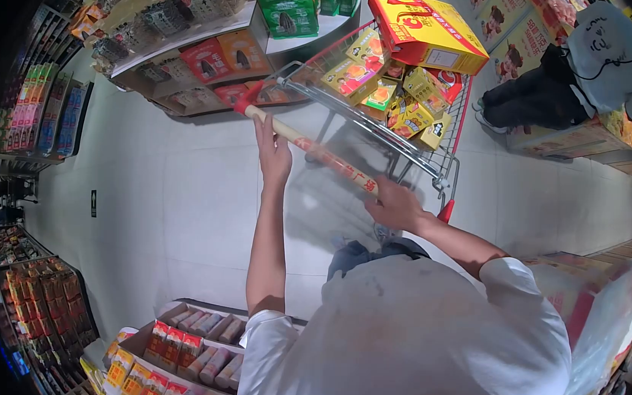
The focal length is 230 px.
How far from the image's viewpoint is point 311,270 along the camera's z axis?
130.8 cm

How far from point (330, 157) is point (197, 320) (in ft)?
4.593

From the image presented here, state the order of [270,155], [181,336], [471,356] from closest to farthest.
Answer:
[471,356] < [270,155] < [181,336]

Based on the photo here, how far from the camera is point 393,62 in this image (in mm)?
652

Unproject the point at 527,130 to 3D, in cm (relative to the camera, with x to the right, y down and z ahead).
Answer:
(136.3, -46.1, 100.1)

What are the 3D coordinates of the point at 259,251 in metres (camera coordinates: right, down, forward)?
(-0.100, 0.095, 0.396)

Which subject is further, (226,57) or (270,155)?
(226,57)

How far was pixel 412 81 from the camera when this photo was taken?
21.96 inches

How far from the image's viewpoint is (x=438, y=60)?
53.0 centimetres

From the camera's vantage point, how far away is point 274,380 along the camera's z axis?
219mm

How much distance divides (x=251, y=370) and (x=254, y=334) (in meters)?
0.062

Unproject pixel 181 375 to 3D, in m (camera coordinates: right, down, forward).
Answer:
(-0.691, 0.870, 0.754)

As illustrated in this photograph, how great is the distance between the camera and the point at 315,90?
1.790ft

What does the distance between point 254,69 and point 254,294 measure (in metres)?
0.983

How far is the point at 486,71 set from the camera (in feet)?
4.245

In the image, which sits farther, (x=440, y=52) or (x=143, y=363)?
(x=143, y=363)

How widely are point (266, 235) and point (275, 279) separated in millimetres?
79

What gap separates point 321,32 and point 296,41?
123 mm

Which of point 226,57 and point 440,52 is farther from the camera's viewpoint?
point 226,57

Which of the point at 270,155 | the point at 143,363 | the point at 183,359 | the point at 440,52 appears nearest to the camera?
the point at 270,155

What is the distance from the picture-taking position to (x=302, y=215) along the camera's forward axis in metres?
1.362

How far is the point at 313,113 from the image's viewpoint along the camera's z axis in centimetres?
154.8

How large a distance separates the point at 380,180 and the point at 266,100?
1.057 metres
